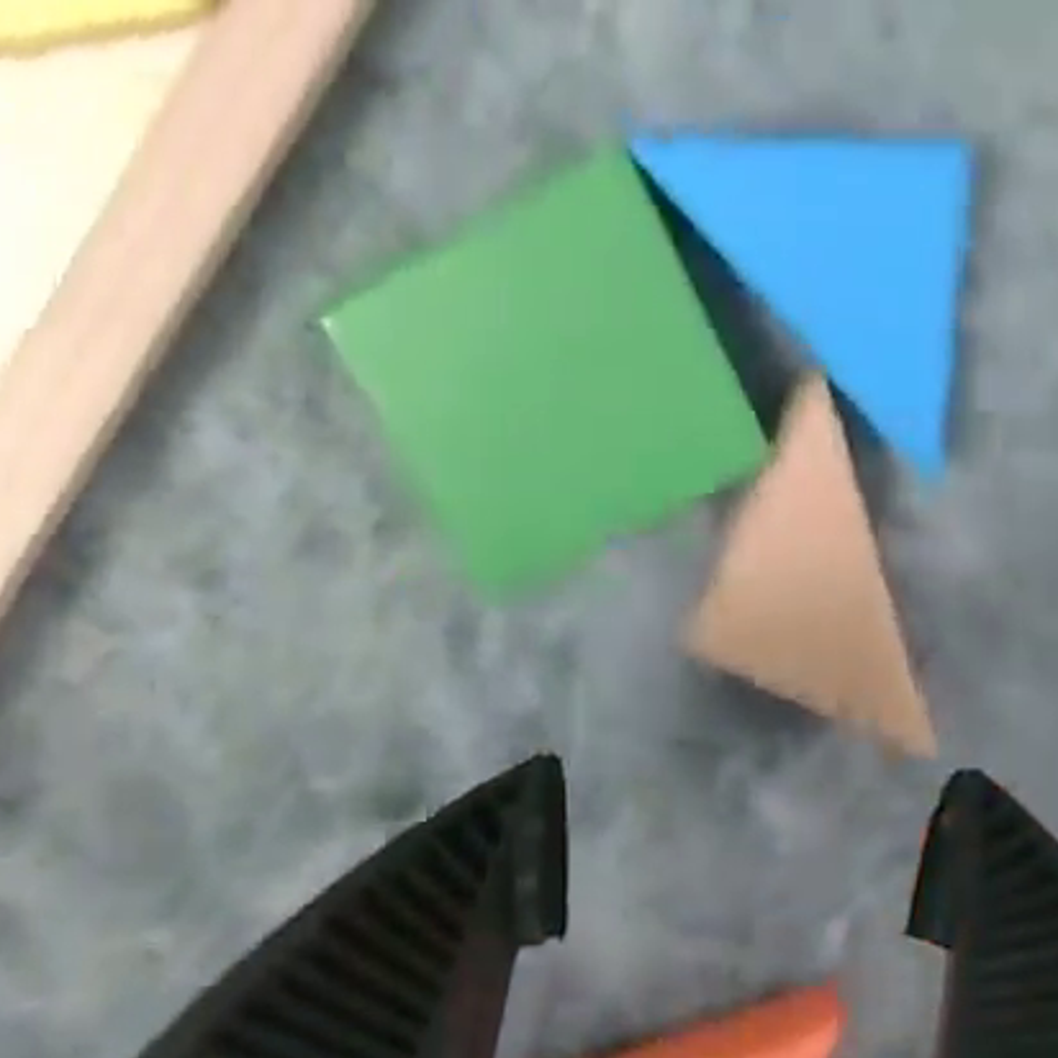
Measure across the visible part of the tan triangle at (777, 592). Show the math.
Real span ≈ 2.4 cm
Opposite edges: (691, 619), (880, 561)
Apparent span = √((880 − 691)² + (619 − 561)²) = 198 px
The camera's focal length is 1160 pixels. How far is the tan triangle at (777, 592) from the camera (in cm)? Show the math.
Distance = focal length × real span ÷ apparent span = 1160 × 2.4 ÷ 198 = 14.1 cm
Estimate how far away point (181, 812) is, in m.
0.150
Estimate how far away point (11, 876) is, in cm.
15.1
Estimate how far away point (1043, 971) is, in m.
0.095
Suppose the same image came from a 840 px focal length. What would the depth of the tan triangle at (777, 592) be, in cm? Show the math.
Distance = focal length × real span ÷ apparent span = 840 × 2.4 ÷ 198 = 10.2 cm
